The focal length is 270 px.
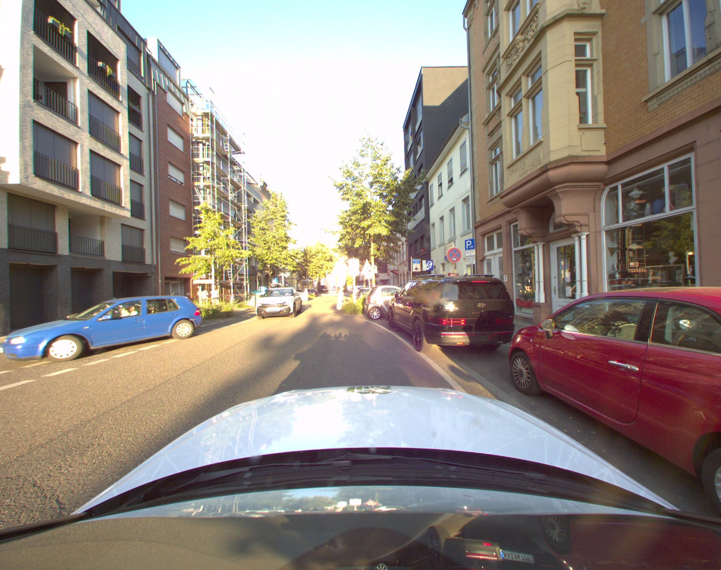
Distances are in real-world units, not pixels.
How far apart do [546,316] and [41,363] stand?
33.9 ft

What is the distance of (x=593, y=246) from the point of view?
23.6 feet

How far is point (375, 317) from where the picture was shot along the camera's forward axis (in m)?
12.2

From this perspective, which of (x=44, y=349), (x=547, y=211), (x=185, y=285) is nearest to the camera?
(x=44, y=349)

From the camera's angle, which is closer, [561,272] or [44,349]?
[44,349]

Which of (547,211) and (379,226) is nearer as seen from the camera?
(547,211)

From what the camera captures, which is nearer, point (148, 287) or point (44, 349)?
point (44, 349)

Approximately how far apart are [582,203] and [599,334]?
6289 millimetres

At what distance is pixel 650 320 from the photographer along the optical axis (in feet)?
7.27

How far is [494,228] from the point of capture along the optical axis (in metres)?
12.3

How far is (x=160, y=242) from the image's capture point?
1915 cm

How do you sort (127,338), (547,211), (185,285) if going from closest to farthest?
(127,338) < (547,211) < (185,285)

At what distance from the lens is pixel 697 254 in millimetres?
5063

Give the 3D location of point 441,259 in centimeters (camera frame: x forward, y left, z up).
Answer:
(1991, -560, 172)

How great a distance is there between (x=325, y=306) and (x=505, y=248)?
14463mm

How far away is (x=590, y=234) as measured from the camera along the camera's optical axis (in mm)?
7199

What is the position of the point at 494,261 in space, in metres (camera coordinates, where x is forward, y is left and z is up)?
(12.83, -6.16, 1.03)

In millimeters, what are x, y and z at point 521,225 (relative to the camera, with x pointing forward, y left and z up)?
(8970, -5177, 1905)

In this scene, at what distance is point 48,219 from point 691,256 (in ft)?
71.9

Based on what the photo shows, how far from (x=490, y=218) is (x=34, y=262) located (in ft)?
65.7

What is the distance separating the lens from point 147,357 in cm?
641

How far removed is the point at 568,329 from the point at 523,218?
23.1ft

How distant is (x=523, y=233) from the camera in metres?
8.91
